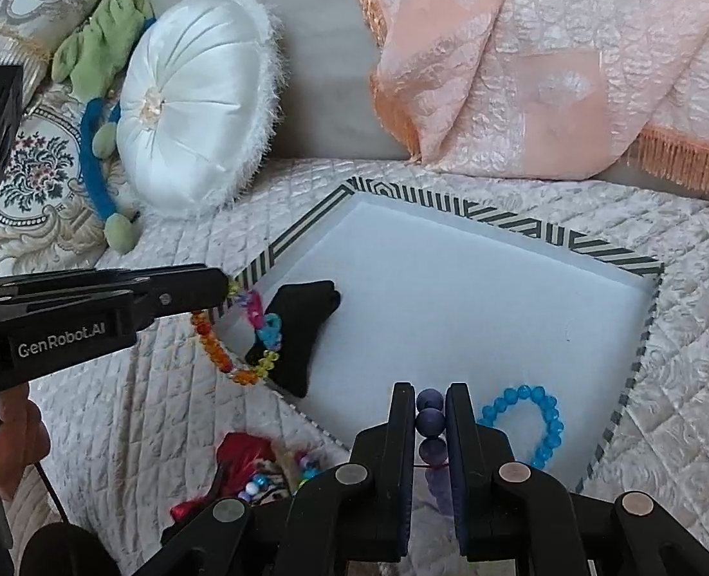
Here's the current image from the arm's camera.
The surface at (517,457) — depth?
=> The surface at (517,457) sits about 210 millimeters away.
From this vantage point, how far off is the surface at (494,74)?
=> The camera is 368 millimeters from the surface at (494,74).
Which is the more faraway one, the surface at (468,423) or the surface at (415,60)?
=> I think the surface at (415,60).
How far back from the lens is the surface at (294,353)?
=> Looks like 296 millimeters.
